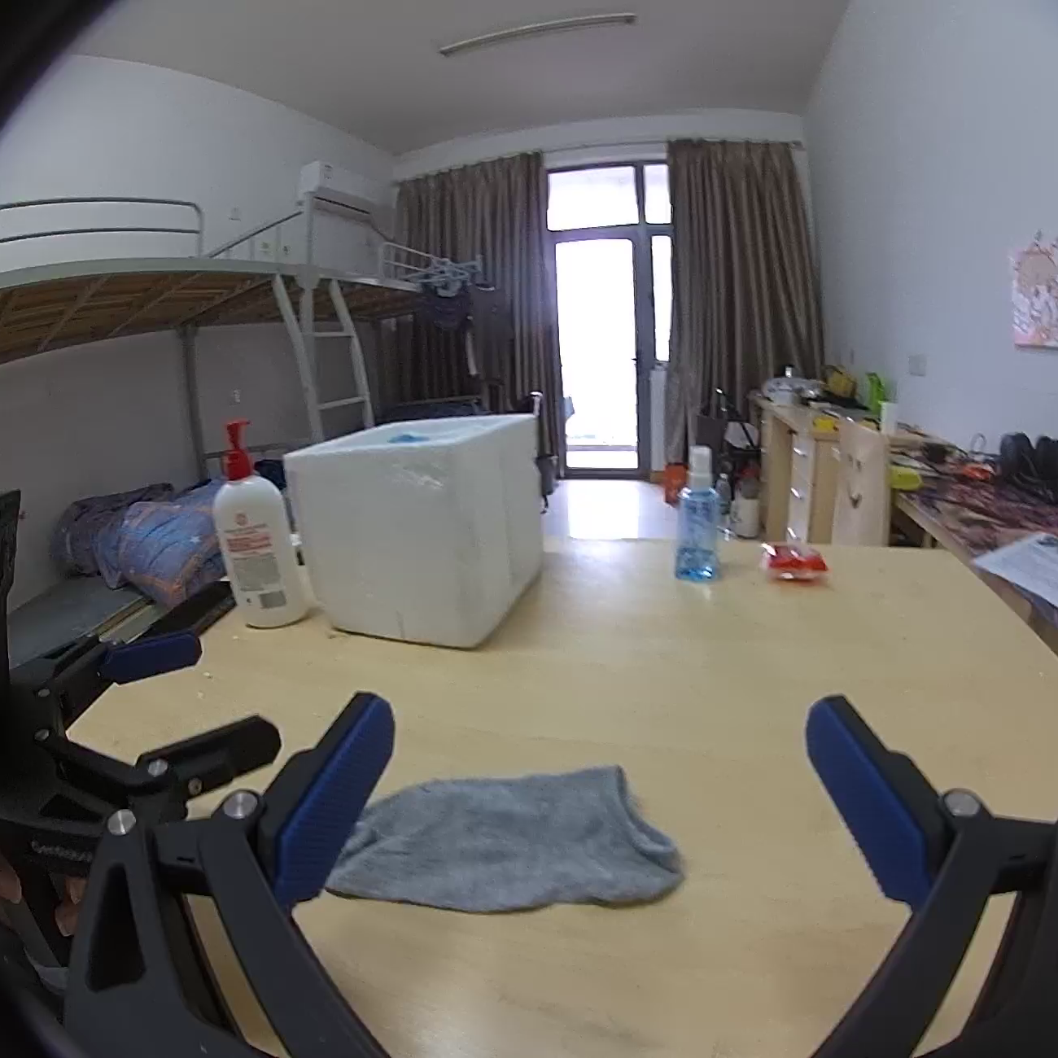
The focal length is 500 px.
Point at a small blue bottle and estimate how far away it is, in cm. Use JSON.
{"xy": [700, 504], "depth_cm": 45.9}
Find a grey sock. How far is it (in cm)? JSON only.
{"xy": [537, 839], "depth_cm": 20.3}
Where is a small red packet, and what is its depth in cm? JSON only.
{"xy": [781, 560], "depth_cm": 47.0}
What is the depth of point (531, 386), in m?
3.641
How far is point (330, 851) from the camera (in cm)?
7.0
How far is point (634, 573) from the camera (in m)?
0.505
